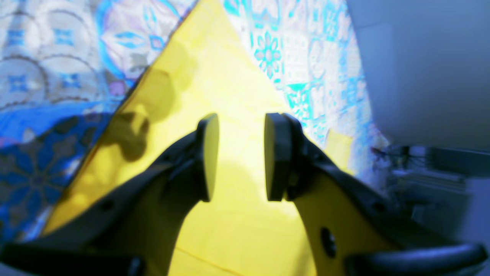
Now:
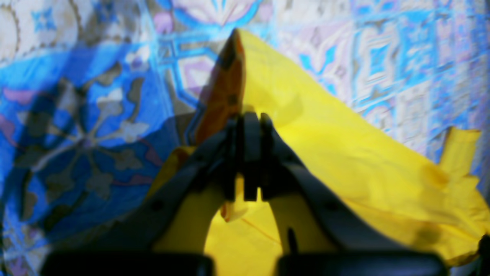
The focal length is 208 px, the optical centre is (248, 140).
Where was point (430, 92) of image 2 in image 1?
[307, 133]
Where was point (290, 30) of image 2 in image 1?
[208, 93]
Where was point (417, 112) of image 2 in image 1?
hidden
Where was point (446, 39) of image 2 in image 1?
[315, 98]
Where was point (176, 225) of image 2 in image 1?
on the gripper
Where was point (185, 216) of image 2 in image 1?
on the gripper
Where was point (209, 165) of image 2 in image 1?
on the gripper
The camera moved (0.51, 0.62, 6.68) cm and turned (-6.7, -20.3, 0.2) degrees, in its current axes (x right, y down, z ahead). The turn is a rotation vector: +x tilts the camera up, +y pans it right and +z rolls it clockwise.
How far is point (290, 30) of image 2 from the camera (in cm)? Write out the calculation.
Match in image 1: (208, 93)
Lens distortion: small
Without the rotation = (208, 93) rotated by (6.7, 20.3, -0.2) degrees = (282, 67)
Disparity in y = 67 - 30 = 37 px
Pixels from centre = 67 - 140 = -73 px
Depth = (focal length * move down - pixels from centre * move ahead) / disparity = (208 * 0.62 - (-73) * 6.68) / 37 = (128.96 - (-487.64)) / 37 = 616.6 / 37 = 16.7 cm
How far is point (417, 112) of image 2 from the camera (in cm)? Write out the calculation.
Match in image 1: hidden, so can't triangulate
Estimated depth ≈ 28.0 cm
